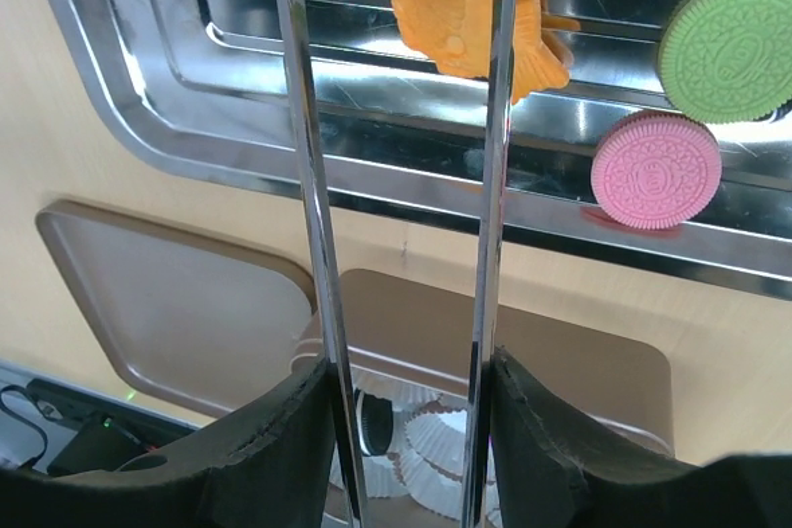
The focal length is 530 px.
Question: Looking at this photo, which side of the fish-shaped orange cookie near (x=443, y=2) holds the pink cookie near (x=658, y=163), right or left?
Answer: Right.

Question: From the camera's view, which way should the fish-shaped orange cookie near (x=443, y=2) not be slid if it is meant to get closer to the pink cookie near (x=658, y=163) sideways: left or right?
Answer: Left.

